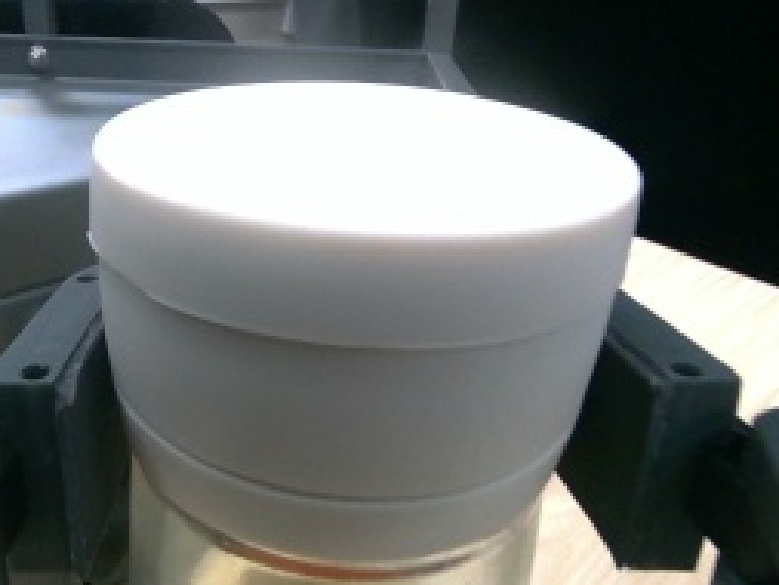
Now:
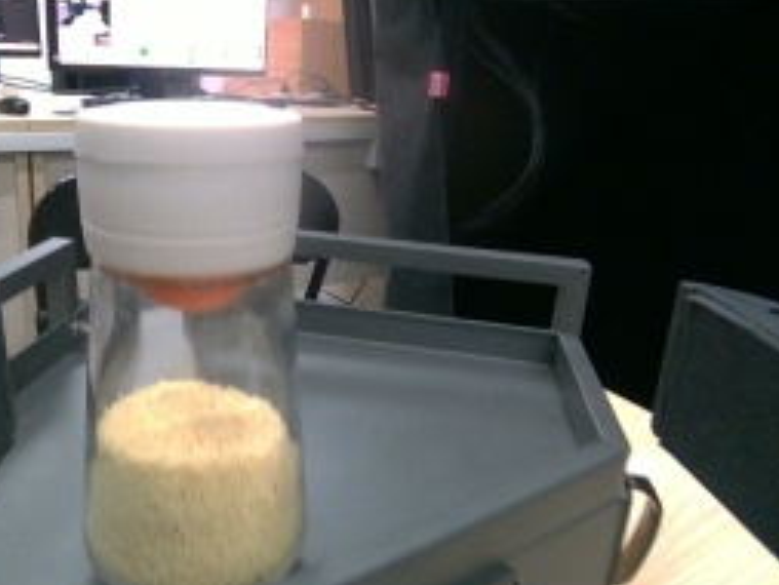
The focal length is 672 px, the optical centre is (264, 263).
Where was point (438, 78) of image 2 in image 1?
out of view
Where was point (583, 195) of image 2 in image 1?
[500, 45]
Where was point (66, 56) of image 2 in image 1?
out of view
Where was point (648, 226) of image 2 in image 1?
[562, 71]
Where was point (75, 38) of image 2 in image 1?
out of view
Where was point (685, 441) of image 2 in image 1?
on the gripper
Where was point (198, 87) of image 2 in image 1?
out of view
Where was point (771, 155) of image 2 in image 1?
out of view
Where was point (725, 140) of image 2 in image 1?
out of view
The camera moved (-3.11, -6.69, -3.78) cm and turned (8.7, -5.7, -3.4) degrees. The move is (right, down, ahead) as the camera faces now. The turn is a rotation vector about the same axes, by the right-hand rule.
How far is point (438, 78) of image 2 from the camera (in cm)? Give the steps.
Match in image 1: out of view, so can't triangulate
Estimated depth ≈ 149.6 cm
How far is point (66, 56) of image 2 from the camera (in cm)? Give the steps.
Match in image 1: out of view, so can't triangulate
Estimated depth ≈ 170.3 cm
